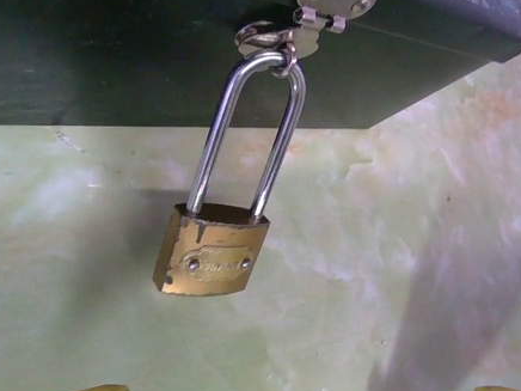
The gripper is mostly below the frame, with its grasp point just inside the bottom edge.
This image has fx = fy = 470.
Moving straight along its axis, the tool tip reaches the level of the padlock @ (x=212, y=262) after 46 millimeters.
Right now, the hasp @ (x=320, y=13) is 81 millimeters from the gripper tips.
The shackle @ (x=255, y=127) sits 184 millimeters from the camera.
The side-to-side move that centers the gripper on the padlock @ (x=212, y=262) is 26 millimeters to the left.
